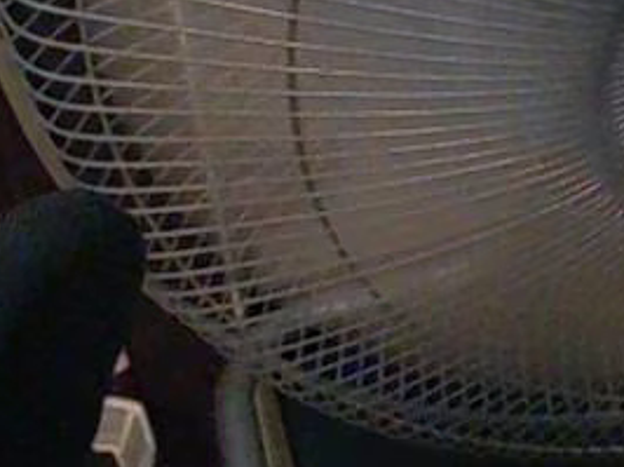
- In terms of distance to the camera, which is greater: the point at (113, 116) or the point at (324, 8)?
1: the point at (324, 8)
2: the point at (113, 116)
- 2
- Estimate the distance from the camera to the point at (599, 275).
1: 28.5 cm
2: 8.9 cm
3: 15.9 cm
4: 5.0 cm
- 1
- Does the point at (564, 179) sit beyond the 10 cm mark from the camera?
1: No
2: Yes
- 2
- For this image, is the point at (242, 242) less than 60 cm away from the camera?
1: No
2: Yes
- 2
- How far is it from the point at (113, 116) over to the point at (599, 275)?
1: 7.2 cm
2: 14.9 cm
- 2
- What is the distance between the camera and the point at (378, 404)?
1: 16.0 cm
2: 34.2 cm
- 2
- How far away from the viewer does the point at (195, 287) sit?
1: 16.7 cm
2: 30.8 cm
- 2
